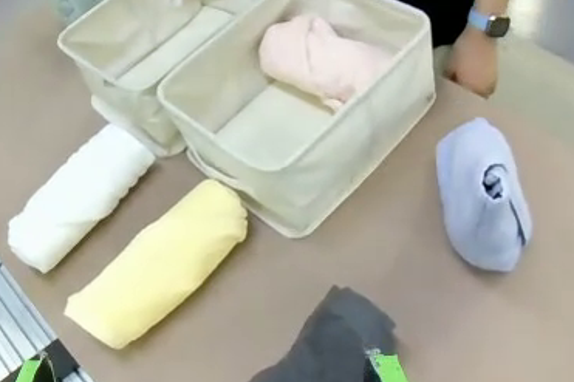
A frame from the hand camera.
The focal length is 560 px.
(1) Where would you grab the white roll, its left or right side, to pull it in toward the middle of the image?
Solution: right
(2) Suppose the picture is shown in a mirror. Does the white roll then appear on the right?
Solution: yes
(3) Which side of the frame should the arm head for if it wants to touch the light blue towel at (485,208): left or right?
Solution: right
